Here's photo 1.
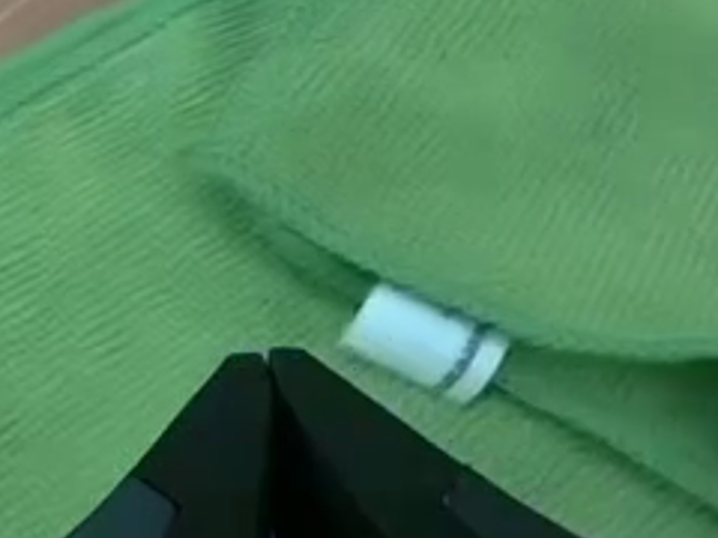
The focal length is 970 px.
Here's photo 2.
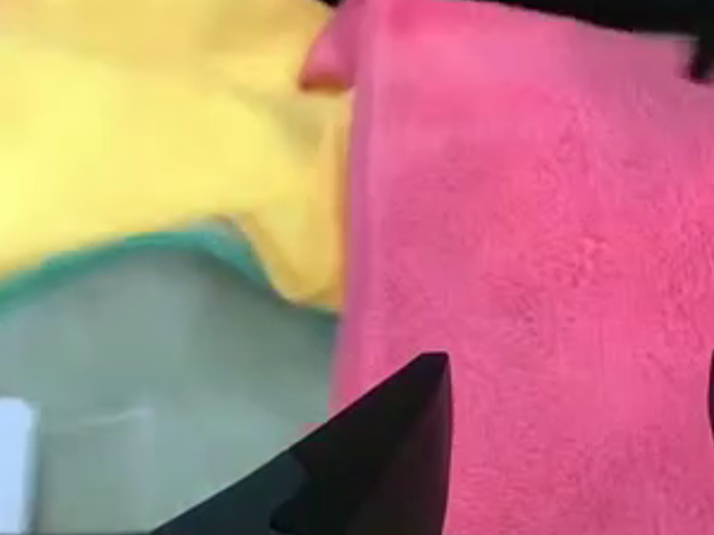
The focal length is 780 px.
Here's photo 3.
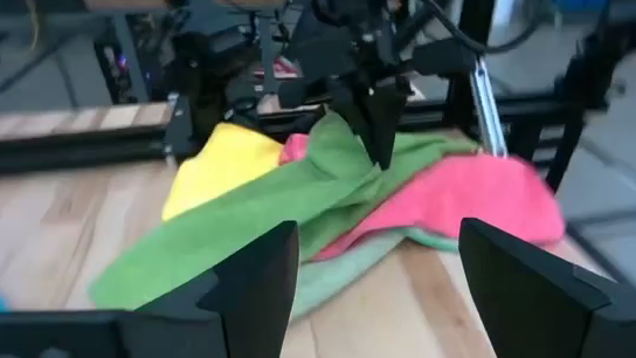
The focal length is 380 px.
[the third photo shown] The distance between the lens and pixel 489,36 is 48.9 cm.
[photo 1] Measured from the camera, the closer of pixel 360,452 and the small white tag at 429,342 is pixel 360,452.
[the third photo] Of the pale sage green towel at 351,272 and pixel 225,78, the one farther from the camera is pixel 225,78.
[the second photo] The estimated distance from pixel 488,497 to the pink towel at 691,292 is 7.8 cm.
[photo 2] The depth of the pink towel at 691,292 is 19.2 cm.
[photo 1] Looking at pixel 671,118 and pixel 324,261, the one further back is pixel 671,118.
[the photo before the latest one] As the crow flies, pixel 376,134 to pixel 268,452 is 9.4 cm.
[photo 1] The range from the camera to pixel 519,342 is 15.8 cm.
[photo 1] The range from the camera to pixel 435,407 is 15.3 cm.
